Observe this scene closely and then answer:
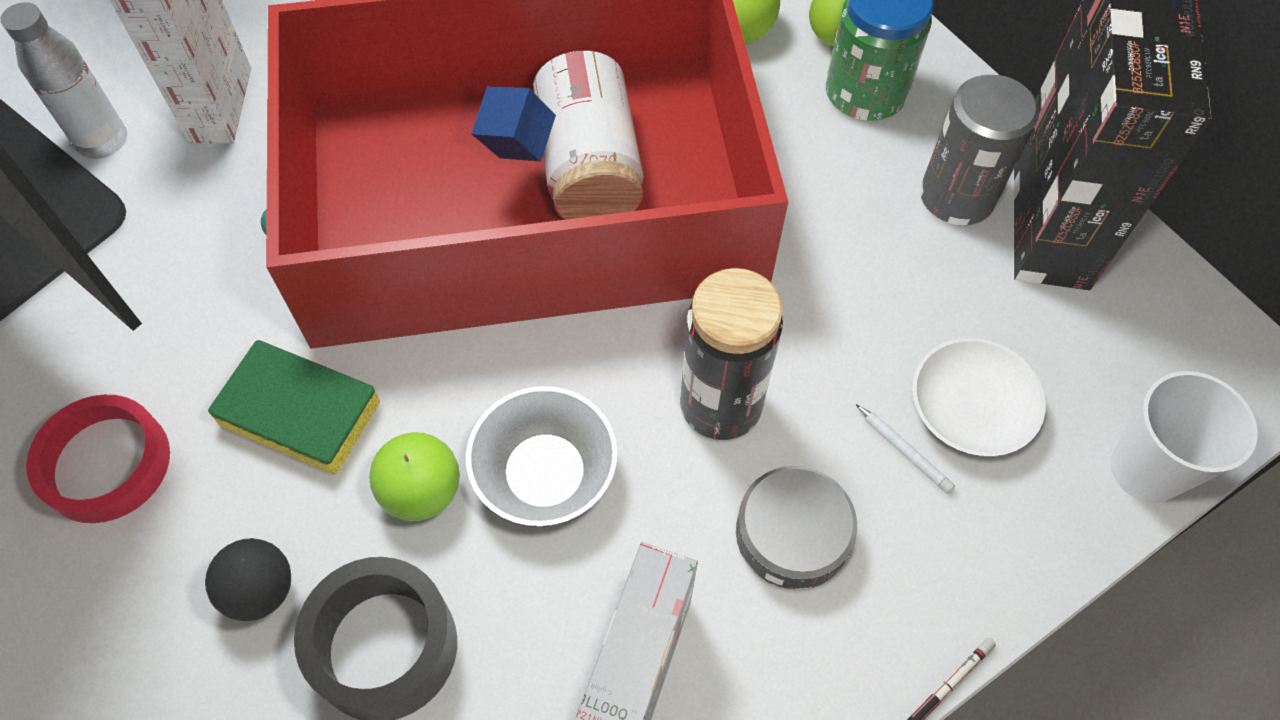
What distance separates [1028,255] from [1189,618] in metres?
0.810

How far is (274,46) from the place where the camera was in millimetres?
864

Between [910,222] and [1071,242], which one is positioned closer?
[1071,242]

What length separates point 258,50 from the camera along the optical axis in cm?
102.3

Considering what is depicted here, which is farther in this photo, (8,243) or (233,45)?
(233,45)

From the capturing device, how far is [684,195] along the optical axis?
94.1cm

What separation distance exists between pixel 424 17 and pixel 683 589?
0.536m

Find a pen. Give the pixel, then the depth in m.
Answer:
(907, 450), 0.821 m

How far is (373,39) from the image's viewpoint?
0.924m

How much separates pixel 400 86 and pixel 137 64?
0.852 feet

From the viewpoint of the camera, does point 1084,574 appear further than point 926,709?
Yes

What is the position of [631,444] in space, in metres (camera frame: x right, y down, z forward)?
(-0.007, 0.065, 0.832)

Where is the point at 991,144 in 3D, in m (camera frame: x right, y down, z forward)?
(0.272, -0.167, 0.833)

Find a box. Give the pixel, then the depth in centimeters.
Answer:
(1107, 135), 74.1 centimeters

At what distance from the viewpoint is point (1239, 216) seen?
3.396 ft

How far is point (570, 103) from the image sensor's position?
88.8 centimetres

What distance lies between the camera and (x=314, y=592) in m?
0.726

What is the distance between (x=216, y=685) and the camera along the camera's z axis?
2.438 ft

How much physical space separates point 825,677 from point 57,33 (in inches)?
30.73
